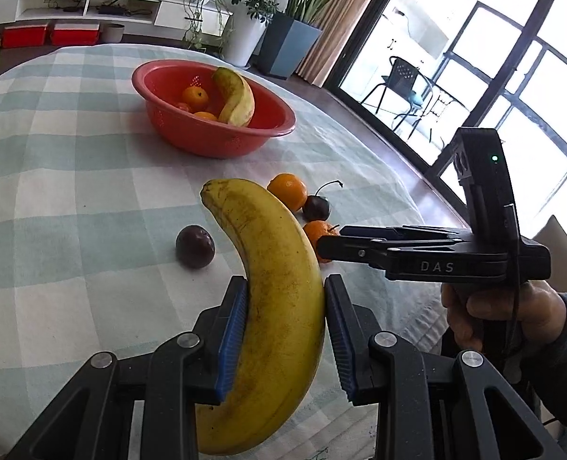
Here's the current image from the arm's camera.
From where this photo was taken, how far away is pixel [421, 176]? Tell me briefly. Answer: The estimated depth of pixel [421, 176] from the camera is 84.6 inches.
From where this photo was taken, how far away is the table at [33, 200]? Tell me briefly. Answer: The estimated depth of the table at [33, 200] from the camera is 6.5 inches.
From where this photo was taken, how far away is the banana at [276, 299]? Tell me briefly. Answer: The estimated depth of the banana at [276, 299] from the camera is 4.3 inches.
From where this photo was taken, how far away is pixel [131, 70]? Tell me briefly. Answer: The estimated depth of pixel [131, 70] from the camera is 14.6 inches.
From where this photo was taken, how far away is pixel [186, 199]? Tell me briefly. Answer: The estimated depth of pixel [186, 199] from the camera is 9.7 inches.
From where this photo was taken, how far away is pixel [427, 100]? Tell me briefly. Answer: The estimated depth of pixel [427, 100] from the camera is 110.8 inches.
